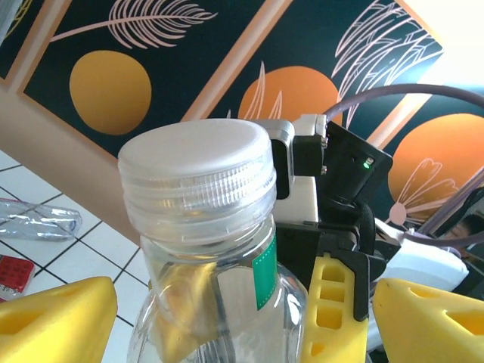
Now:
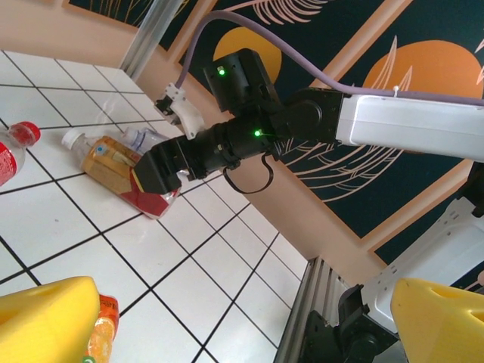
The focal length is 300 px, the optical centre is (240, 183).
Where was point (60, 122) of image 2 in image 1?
out of view
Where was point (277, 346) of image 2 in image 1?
out of view
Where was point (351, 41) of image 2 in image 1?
[221, 66]
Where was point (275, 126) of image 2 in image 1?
moved
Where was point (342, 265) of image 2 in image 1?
hidden
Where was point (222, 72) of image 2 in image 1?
moved
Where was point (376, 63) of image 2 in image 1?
[249, 89]
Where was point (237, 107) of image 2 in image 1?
moved
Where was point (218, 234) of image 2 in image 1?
hidden
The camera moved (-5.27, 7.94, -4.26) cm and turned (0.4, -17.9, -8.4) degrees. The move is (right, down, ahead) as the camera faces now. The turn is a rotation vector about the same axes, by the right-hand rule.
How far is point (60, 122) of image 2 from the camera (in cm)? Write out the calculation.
Match in image 1: out of view, so can't triangulate
Estimated depth ≈ 49.9 cm
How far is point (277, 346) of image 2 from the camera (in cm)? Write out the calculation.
Match in image 1: out of view, so can't triangulate
Estimated depth ≈ 46.2 cm
